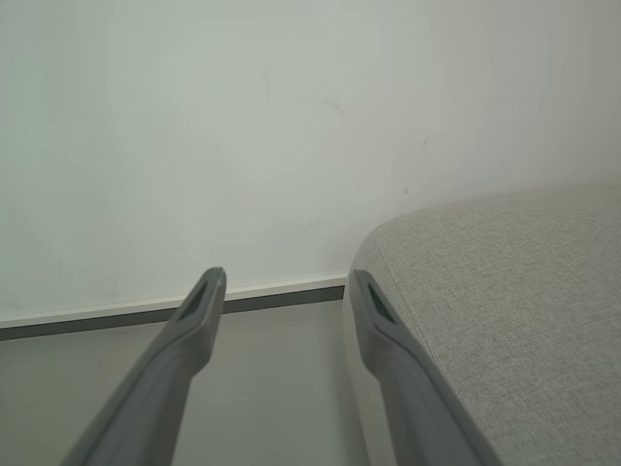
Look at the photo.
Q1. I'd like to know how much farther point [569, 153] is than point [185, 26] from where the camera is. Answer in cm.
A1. 15.0 cm

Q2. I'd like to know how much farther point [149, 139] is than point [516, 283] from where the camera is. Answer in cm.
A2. 29.4 cm

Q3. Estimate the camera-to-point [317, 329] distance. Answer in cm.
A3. 68.8 cm

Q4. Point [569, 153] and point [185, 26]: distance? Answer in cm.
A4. 70.7 cm

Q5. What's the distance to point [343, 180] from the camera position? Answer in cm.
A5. 61.7 cm

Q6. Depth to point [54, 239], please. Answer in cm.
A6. 61.7 cm

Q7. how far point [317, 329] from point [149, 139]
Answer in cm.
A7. 49.7 cm

